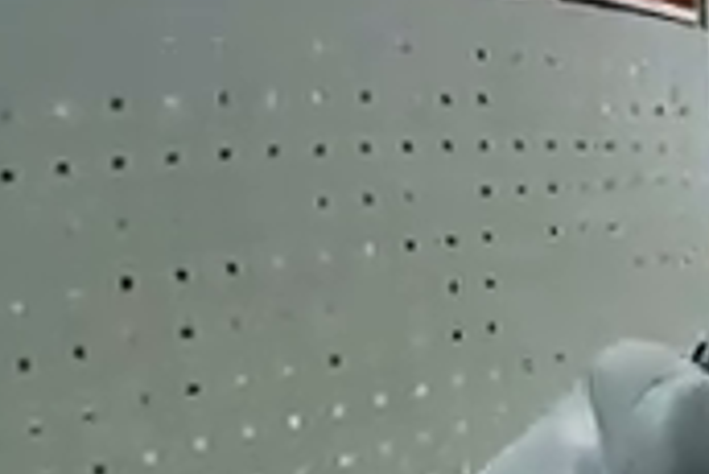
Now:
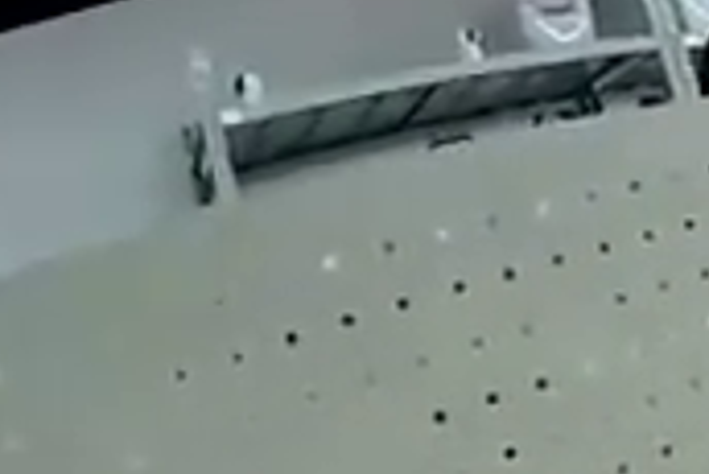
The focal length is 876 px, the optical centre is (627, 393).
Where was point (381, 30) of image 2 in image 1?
out of view
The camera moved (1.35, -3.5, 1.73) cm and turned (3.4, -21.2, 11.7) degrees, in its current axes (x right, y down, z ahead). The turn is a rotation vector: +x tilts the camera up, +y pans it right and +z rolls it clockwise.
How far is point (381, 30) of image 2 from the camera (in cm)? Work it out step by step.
Same point in image 1: out of view, so can't triangulate
Depth by eye ≈ 289.9 cm
